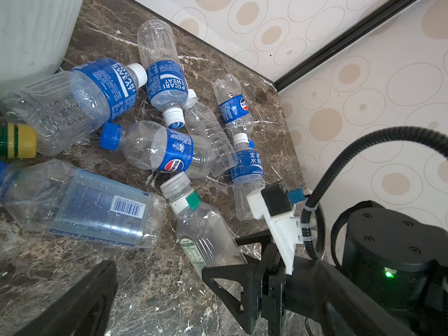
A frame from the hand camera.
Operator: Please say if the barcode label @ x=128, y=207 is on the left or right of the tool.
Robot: left
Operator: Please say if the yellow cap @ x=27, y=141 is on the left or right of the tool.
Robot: left
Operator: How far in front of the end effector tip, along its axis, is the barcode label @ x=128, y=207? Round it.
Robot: roughly 10 centimetres
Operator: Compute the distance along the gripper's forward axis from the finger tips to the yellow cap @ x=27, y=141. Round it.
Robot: roughly 11 centimetres
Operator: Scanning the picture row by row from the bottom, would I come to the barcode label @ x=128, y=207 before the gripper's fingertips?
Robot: no
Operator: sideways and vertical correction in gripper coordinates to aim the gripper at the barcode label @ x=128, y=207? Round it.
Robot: left by 8 centimetres and down by 4 centimetres
